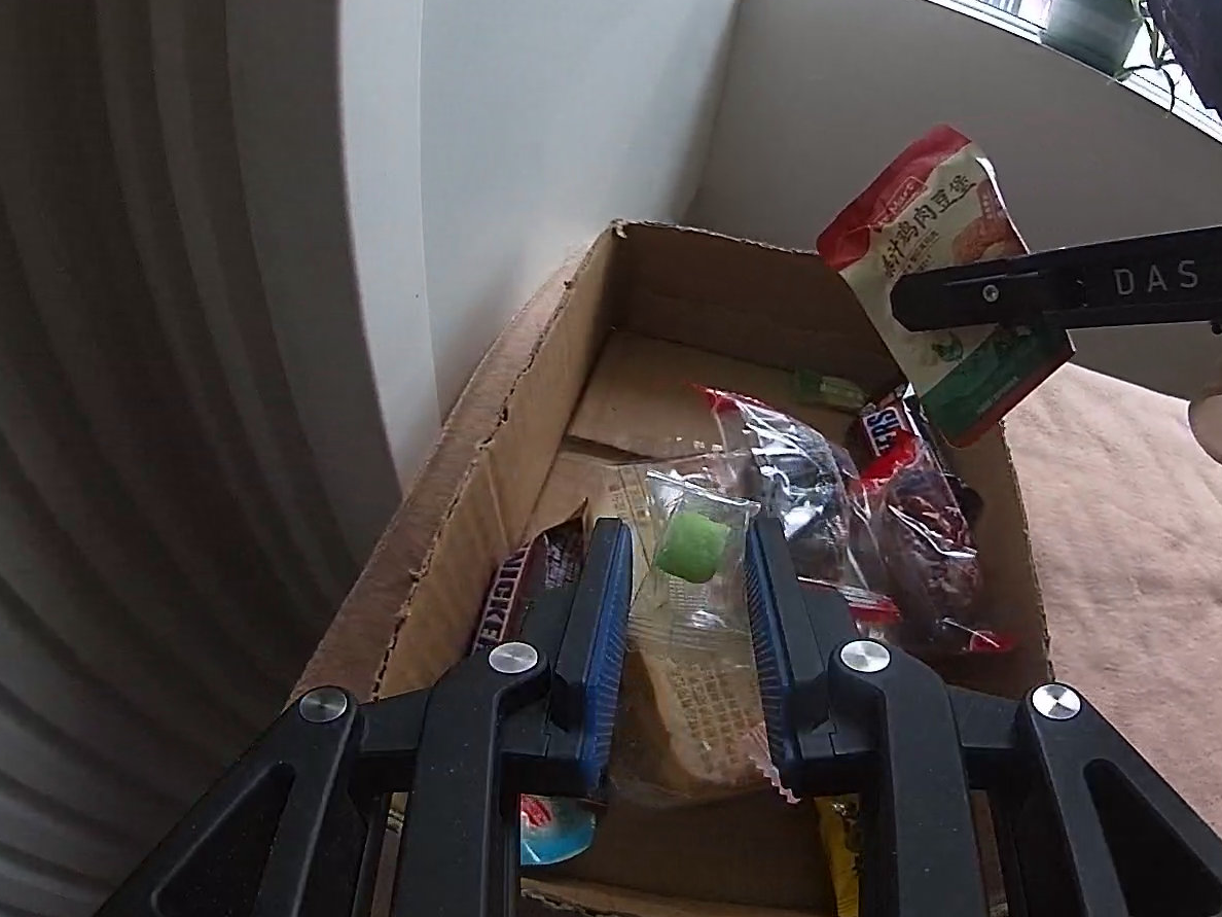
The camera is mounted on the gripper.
Imagine showing someone this image flipped left-to-right; which object would they see farther left, the flat beige packet at (x=702, y=720) or the potted plant? The potted plant.
Because of the potted plant, which side of the frame is the safe lane, left or right? Left.
